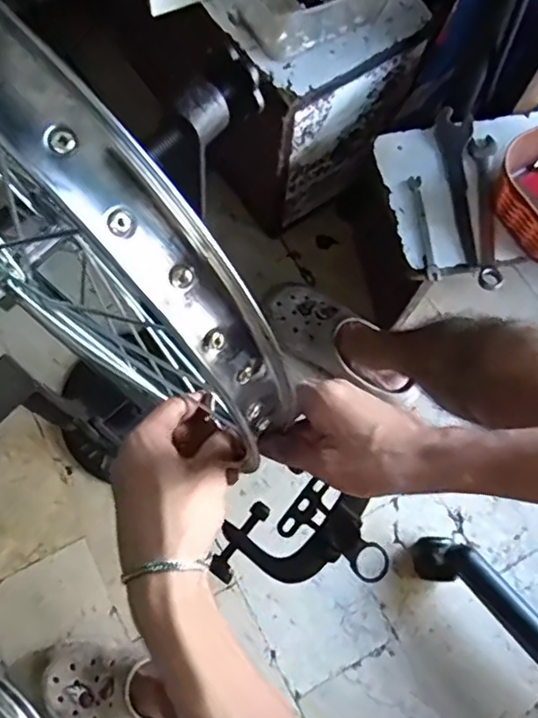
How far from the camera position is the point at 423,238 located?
0.68 m

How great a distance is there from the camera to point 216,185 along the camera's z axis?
91.3 cm

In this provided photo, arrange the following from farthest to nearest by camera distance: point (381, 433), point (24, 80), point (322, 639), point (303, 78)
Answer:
point (322, 639)
point (303, 78)
point (381, 433)
point (24, 80)

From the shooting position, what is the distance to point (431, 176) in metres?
0.70

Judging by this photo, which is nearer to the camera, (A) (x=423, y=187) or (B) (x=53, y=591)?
(A) (x=423, y=187)

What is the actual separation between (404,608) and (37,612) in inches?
19.05

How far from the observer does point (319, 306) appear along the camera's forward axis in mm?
848

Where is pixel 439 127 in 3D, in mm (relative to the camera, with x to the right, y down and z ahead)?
(208, -283, 717)

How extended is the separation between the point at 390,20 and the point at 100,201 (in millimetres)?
627

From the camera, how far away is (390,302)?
88.6 cm

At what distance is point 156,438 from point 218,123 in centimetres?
24.8

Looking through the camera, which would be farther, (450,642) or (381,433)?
(450,642)

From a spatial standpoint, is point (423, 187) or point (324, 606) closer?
point (423, 187)

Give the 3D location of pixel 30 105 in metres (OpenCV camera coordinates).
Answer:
(-0.089, -0.094, 0.214)

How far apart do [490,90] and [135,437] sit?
621 millimetres

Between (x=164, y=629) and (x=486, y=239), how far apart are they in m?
0.57

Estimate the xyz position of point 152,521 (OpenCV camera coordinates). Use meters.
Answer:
(-0.063, 0.087, 0.313)

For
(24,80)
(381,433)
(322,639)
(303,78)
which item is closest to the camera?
(24,80)

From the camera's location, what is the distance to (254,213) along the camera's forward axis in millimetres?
931

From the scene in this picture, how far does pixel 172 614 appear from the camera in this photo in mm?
289

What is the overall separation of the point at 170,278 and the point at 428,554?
2.106 ft

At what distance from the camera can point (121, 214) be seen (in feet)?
0.75

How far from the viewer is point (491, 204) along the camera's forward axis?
688 millimetres
